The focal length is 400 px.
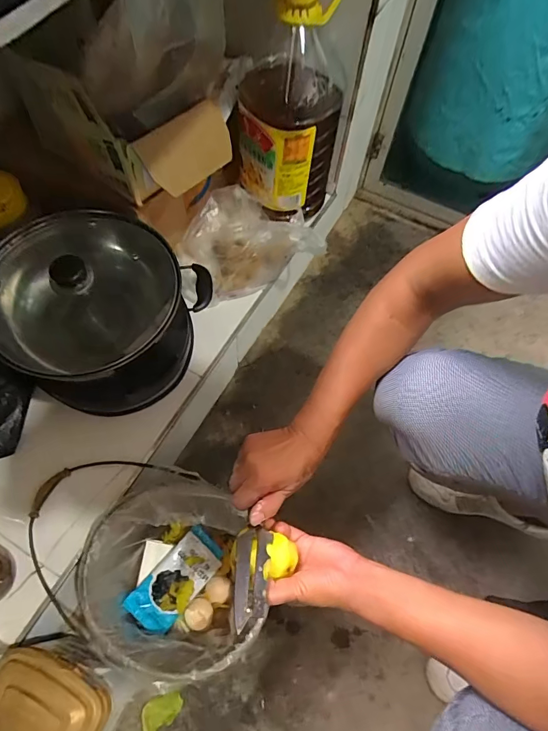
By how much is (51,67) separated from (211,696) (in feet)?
2.695

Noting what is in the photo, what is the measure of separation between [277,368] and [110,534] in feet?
1.438

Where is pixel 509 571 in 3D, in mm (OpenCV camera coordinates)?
(375, 336, 631)

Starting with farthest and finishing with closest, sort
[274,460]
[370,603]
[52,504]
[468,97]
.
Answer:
[468,97] → [52,504] → [274,460] → [370,603]

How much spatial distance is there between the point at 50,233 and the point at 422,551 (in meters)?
0.750

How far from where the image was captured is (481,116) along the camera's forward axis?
815 mm

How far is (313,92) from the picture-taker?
2.074 feet

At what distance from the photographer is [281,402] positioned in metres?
0.795

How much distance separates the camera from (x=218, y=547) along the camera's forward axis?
612mm

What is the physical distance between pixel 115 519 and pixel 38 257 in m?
0.373

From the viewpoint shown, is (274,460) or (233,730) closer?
(274,460)

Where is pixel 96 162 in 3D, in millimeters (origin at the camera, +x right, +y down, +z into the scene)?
(-250, -274, 588)

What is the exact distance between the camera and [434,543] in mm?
659

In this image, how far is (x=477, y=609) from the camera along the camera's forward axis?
0.333 metres

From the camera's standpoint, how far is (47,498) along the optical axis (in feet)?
1.762

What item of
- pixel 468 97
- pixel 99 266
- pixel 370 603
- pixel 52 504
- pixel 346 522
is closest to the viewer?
pixel 370 603

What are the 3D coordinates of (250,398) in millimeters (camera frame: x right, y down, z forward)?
(-49, 72, 784)

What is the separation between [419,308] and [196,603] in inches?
20.24

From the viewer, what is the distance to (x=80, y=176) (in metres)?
0.652

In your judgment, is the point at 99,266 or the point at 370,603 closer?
the point at 370,603

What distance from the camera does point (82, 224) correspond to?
582 mm

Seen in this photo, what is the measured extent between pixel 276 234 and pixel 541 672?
0.614 metres

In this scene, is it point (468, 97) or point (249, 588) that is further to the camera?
point (468, 97)
